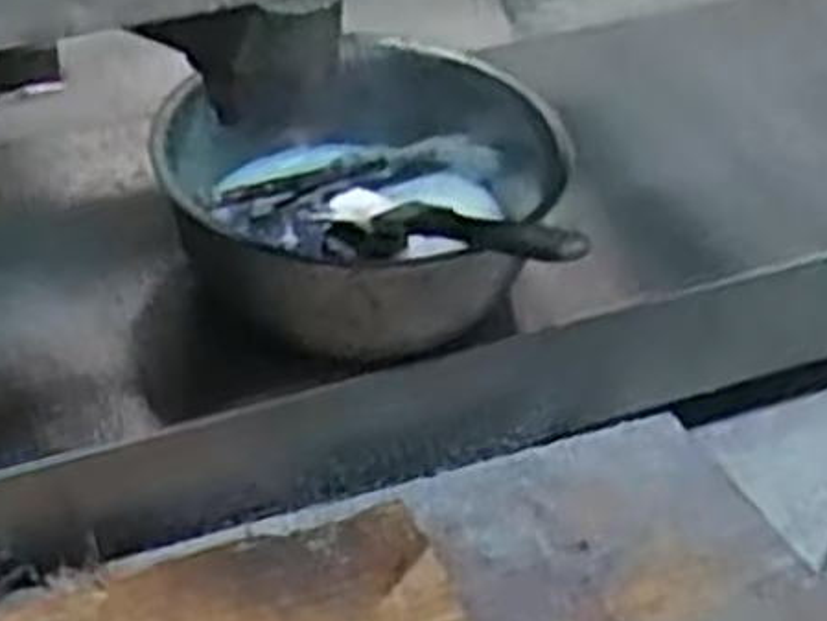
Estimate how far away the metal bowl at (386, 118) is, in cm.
66.0
